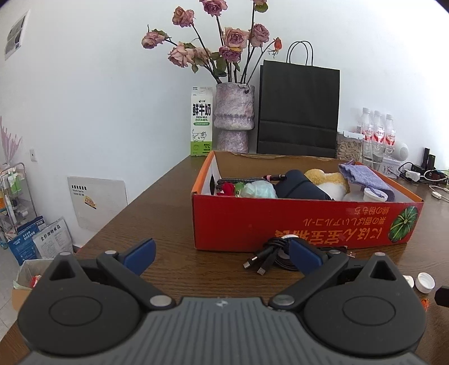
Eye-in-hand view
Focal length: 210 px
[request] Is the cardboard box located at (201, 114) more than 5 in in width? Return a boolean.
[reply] false
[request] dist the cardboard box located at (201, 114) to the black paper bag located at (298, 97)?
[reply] ~12.3 in
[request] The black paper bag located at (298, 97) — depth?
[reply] ~22.6 in
